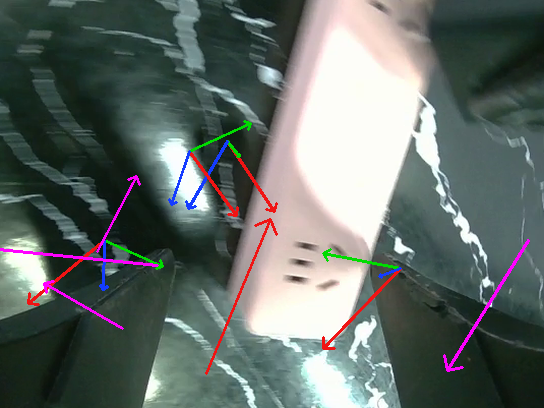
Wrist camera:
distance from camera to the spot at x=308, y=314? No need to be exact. 15 cm
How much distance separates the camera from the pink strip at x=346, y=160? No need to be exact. 14 cm
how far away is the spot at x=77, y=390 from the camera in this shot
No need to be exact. 8 cm
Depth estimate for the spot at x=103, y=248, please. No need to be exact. 14 cm
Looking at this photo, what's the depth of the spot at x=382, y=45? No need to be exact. 14 cm
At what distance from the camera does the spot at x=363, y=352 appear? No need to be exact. 20 cm
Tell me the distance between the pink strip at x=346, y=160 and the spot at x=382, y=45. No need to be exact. 4 cm
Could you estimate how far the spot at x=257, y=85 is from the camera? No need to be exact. 15 cm
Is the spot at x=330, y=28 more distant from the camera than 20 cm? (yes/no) No
